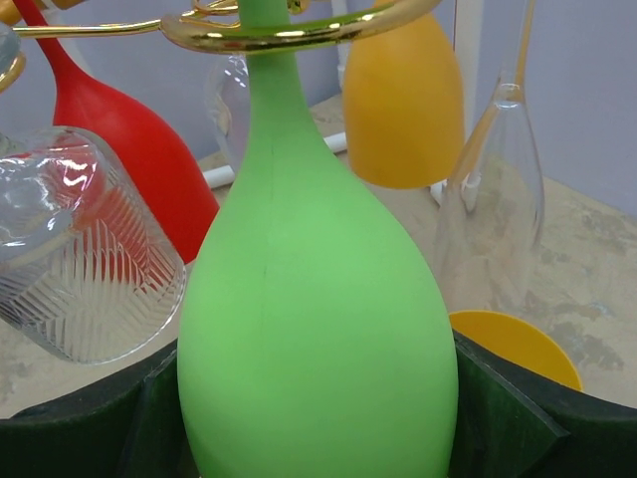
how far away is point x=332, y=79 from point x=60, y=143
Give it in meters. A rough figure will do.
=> 0.69
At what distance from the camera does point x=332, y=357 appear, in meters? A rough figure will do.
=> 0.08
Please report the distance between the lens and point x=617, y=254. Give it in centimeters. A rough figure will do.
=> 44
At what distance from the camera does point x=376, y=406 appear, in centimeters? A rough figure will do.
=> 8
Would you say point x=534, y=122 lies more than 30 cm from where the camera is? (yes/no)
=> Yes
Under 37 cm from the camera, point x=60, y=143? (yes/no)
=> Yes
